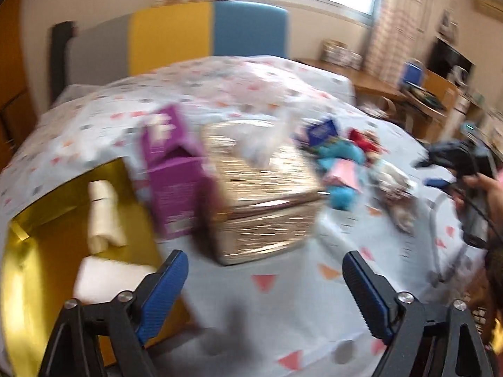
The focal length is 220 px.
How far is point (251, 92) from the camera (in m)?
0.58
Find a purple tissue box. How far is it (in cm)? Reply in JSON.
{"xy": [174, 161], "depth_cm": 18.7}
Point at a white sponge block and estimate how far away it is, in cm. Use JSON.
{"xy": [100, 277], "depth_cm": 17.5}
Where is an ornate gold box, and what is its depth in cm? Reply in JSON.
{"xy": [263, 215], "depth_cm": 19.4}
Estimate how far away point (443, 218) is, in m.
0.34
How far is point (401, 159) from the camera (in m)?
0.47
